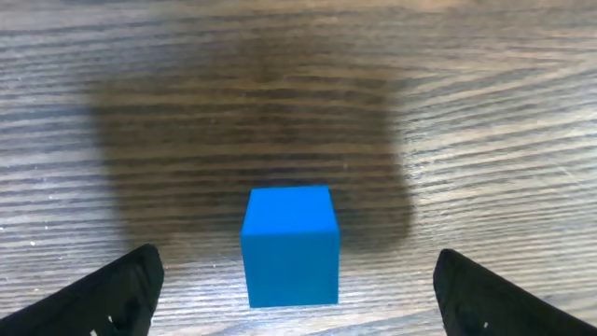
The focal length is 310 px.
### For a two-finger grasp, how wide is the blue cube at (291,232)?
Around 0.025 m across.

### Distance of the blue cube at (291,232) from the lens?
Roughly 0.078 m from the viewpoint.

